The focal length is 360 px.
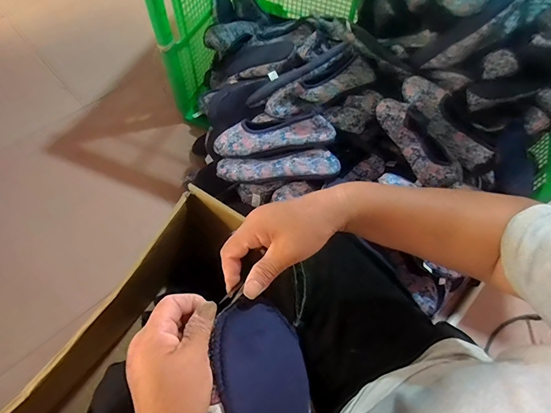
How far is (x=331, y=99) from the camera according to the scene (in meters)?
0.772

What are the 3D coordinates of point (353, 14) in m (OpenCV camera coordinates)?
(0.267, -0.652, 1.223)

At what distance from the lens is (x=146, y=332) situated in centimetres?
29.9

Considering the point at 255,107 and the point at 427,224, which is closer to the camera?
the point at 427,224

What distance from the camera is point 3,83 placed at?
123.3 cm

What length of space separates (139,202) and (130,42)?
100.7 centimetres

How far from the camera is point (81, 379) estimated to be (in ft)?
2.768

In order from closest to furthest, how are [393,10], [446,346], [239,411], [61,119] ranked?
[239,411], [446,346], [393,10], [61,119]

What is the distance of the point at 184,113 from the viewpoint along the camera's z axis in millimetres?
1156

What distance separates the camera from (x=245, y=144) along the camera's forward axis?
0.764 meters

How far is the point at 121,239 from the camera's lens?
1065 millimetres

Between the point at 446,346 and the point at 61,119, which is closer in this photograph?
the point at 446,346

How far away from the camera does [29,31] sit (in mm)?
1563

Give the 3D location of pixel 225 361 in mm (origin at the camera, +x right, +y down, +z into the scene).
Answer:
(-43, 136, 319)

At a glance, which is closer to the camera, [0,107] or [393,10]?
[393,10]

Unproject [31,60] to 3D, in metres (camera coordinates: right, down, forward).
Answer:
(-0.846, -0.508, 1.275)

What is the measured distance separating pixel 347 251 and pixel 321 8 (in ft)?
3.437

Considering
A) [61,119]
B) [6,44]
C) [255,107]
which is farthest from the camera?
[6,44]

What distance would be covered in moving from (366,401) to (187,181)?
777mm

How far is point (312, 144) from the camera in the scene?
2.449 ft

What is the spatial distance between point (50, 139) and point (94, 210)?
28.0 cm

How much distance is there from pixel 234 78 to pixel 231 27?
167mm

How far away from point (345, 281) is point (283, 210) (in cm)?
23.6
